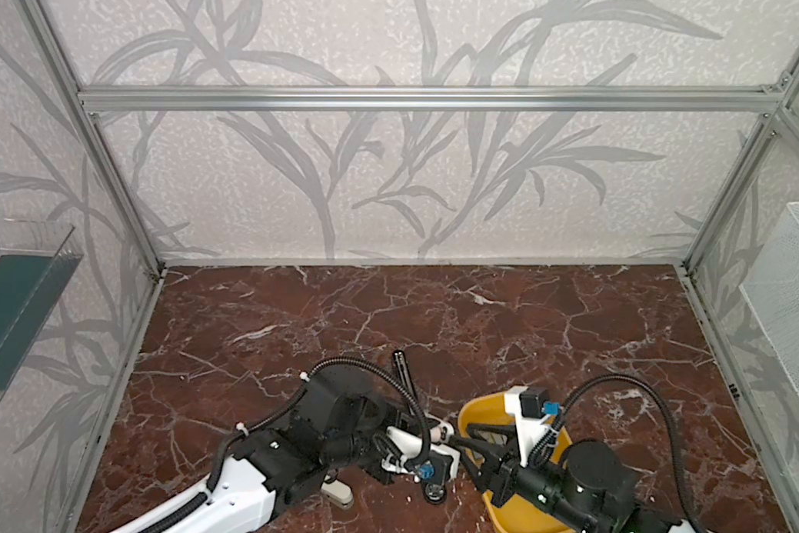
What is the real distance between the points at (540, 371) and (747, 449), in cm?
36.4
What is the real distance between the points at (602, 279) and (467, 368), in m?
0.39
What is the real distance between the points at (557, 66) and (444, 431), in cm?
63.5
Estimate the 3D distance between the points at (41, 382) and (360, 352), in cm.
53.2
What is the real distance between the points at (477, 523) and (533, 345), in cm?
37.2
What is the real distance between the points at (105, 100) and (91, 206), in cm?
19.9
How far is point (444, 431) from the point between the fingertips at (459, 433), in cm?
2.1
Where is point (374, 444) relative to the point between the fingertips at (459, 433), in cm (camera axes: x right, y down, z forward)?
-11.2, -0.6, -9.5
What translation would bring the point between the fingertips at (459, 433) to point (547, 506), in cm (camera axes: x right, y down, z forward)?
9.8, 7.1, -8.4
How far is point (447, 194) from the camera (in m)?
1.15
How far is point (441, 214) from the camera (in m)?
1.19
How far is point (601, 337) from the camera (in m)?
1.12
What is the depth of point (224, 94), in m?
0.95
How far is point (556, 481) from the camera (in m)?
0.68
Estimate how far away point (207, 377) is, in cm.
105.5
